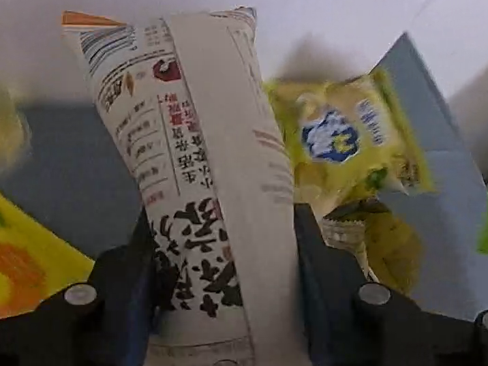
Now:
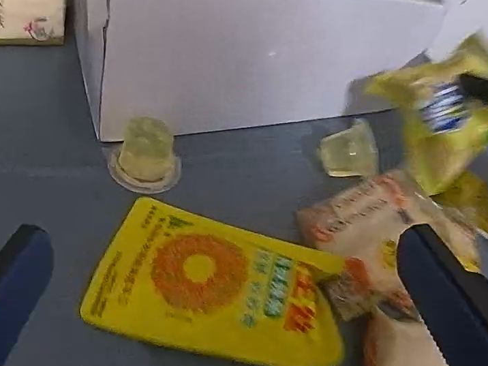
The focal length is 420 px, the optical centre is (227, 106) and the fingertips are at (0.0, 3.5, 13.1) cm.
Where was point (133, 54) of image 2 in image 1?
out of view
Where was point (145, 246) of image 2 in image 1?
out of view
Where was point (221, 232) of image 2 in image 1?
[33, 245]
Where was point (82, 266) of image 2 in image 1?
out of view
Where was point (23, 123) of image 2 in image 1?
out of view
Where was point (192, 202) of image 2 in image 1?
[26, 195]
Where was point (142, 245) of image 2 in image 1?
out of view
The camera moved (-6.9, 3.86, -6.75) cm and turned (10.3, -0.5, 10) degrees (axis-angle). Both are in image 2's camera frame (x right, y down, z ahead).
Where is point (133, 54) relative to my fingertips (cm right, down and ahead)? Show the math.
In image 1: out of view, so can't triangulate
Depth ≈ 23.4 cm
Right of the camera = (x − centre x) × depth ÷ focal length = (133 − 227) × 23.4 ÷ 420 = -5.2 cm
Down from the camera = (y − centre y) × depth ÷ focal length = (54 − 106) × 23.4 ÷ 420 = -2.9 cm
Offset = (right, down, depth) − fingertips = (-5.2, -2.9, 23.4) − (0.0, 3.5, 13.1) = (-5.2, -6.4, 10.3) cm
Is that point where the fingertips would close? no
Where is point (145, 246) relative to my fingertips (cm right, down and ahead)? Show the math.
In image 1: out of view, so can't triangulate
Depth ≈ 21.0 cm
Right of the camera ≈ -4.3 cm
Down from the camera ≈ 7.4 cm
Offset = (right, down, depth) − fingertips = (-4.3, 7.4, 21.0) − (0.0, 3.5, 13.1) = (-4.3, 3.9, 7.9) cm
Is that point where the fingertips would close? no
